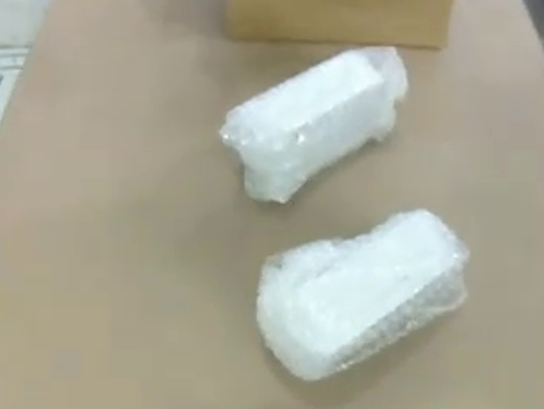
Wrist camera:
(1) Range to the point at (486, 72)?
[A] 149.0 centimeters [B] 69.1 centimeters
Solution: [B] 69.1 centimeters
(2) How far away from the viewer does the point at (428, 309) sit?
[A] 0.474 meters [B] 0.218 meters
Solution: [A] 0.474 meters
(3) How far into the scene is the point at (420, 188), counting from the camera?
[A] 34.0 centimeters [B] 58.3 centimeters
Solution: [B] 58.3 centimeters
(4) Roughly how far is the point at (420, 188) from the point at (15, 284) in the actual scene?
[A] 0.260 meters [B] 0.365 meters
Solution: [B] 0.365 meters
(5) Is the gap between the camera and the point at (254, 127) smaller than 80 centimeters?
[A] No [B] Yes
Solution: [B] Yes
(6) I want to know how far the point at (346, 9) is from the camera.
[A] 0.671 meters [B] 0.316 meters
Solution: [A] 0.671 meters
